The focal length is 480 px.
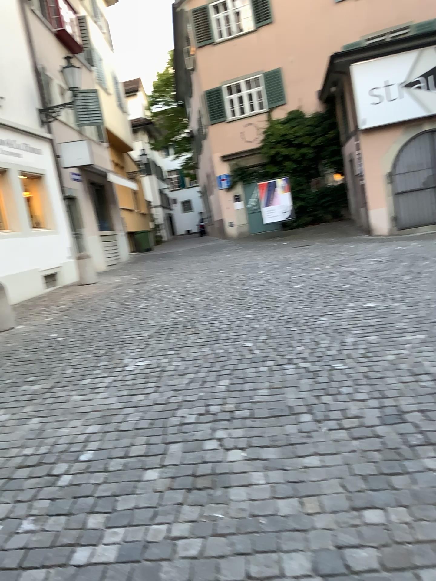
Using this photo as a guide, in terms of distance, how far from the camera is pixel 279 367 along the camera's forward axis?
3717 mm

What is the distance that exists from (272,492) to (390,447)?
0.65m

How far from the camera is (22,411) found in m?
3.48

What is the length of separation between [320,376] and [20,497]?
2021 mm

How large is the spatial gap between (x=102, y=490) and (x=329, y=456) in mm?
1121

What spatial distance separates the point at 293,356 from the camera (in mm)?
3936

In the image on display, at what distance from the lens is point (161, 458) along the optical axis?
2.57 metres

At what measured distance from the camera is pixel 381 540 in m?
1.79

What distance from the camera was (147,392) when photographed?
11.6 ft

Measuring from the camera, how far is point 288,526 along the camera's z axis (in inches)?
75.8

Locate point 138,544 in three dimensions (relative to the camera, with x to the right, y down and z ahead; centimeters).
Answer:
(-31, 105, 194)

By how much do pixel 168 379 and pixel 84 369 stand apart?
3.05 feet

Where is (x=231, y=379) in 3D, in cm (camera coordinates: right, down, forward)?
(11, 71, 362)

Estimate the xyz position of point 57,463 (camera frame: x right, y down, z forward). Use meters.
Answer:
(-0.88, 0.99, 2.66)

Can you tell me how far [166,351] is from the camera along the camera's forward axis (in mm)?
4559

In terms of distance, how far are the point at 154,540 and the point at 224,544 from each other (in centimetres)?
30

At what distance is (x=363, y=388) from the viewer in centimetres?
310

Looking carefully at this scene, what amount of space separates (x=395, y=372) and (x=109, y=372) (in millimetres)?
2301
